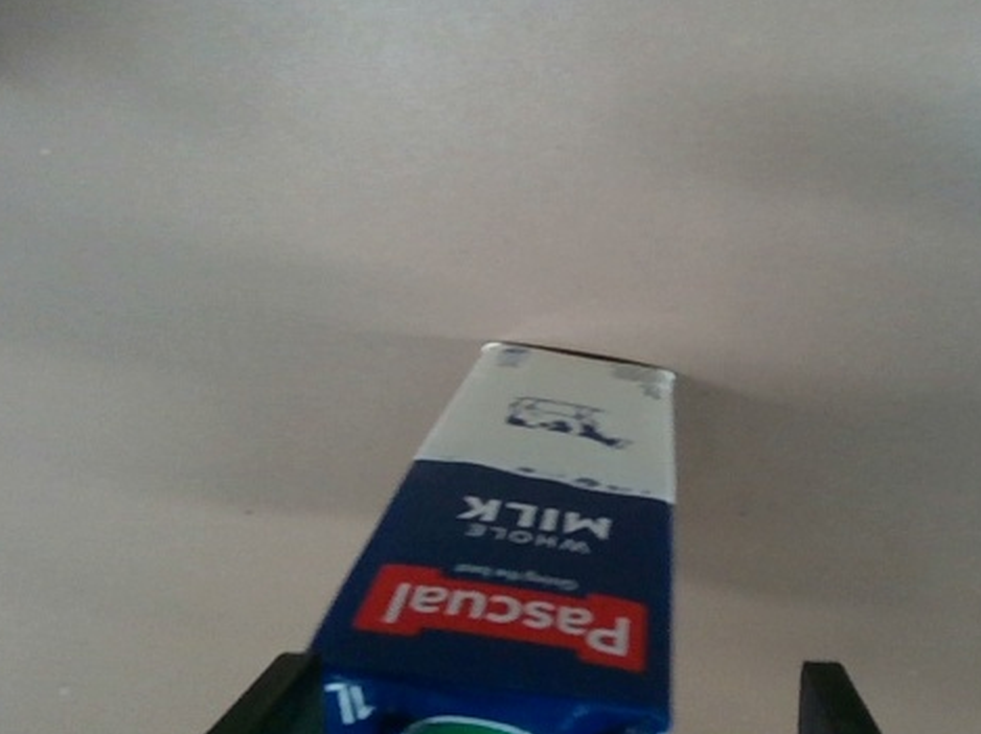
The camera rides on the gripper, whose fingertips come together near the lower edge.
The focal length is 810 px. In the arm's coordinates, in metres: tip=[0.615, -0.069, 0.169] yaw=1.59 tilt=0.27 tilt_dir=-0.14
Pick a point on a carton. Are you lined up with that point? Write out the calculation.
Carton: at (503, 609)
Spot straight below the gripper: (562, 704)
Gap right in the image ≈ -0.013 m
Gap up in the image ≈ 0.016 m
Image right, in the arm's axes = (cos(yaw), sin(yaw)) = (cos(1.59), sin(1.59)) = (-0.019, 1.000)
Image up, in the arm's axes = (-sin(yaw), cos(yaw)) = (-1.000, -0.019)
Move = gap right * image right + gap up * image up = -0.013 * (-0.019, 1.000) + 0.016 * (-1.000, -0.019) = (-0.016, -0.013) m
Goal = tip + move = (0.615, -0.069) + (-0.016, -0.013) = (0.599, -0.082) m
Distance to move = sqrt((-0.016)^2 + (-0.013)^2) = 0.021 m
Lined up (within 0.02 m)? 0.021 >= 0.02, so no
